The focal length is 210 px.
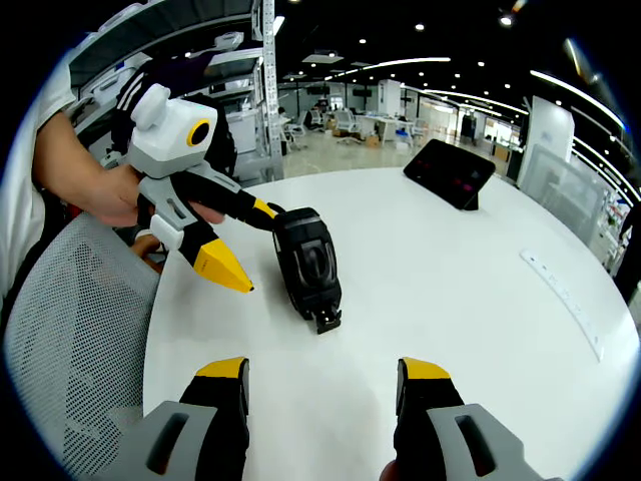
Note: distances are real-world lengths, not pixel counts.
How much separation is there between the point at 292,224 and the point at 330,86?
6361 millimetres

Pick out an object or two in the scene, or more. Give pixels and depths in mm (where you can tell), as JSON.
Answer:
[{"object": "dark tablet", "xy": [451, 173], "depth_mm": 405}, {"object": "white power strip", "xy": [561, 295]}, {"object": "black tape measure", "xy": [308, 263], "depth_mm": 174}]

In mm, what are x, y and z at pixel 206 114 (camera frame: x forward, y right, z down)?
(129, -98, -117)

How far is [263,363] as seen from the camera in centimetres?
16.5

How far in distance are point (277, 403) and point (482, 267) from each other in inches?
11.83

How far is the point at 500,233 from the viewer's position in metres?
0.306

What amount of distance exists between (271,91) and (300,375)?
0.959m

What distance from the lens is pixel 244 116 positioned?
2.940 ft

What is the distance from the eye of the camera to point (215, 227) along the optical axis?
1.140 feet

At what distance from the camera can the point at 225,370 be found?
0.084 meters

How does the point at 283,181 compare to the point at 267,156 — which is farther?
the point at 267,156

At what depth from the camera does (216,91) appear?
4.665 ft

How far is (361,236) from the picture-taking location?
0.301 meters

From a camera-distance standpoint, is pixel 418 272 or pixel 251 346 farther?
pixel 418 272

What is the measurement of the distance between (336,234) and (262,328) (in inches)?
6.73

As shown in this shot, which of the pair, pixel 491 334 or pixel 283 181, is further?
pixel 283 181

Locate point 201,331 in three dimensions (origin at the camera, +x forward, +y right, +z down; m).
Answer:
(0.188, -0.129, 0.081)

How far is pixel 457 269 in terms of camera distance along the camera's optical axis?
24.2cm
